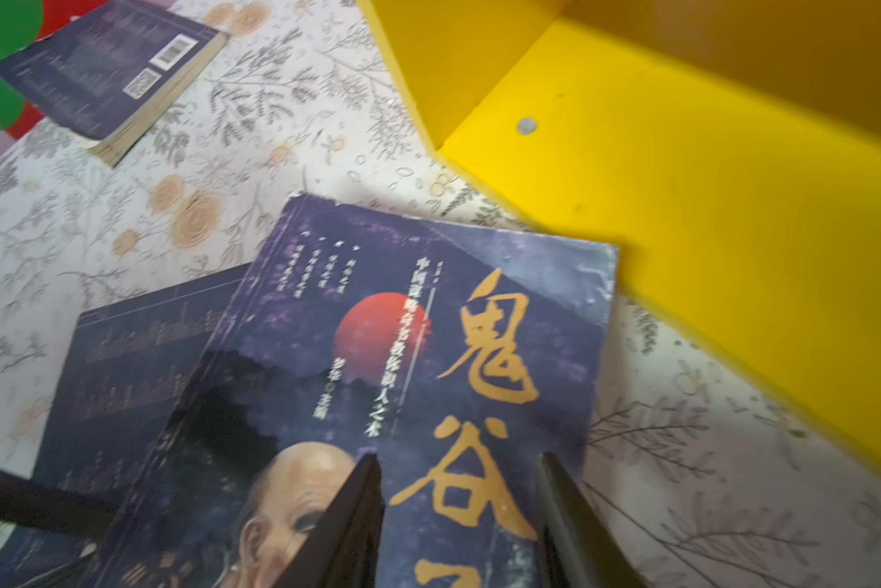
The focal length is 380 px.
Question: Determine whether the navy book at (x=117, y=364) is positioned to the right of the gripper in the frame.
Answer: nope

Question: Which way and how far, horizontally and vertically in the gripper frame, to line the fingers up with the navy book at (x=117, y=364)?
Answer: 7.2 inches left / 2.0 inches down

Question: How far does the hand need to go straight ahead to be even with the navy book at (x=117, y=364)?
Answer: 3.9 inches

